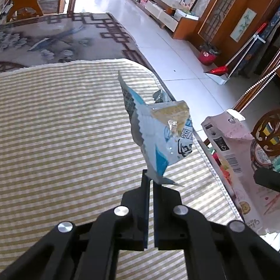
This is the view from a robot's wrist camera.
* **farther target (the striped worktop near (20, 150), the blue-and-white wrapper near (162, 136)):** striped worktop
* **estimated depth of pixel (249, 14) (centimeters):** 147.9
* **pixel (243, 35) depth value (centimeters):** 166.8
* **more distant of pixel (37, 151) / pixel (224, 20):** pixel (224, 20)
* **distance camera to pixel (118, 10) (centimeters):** 237.7
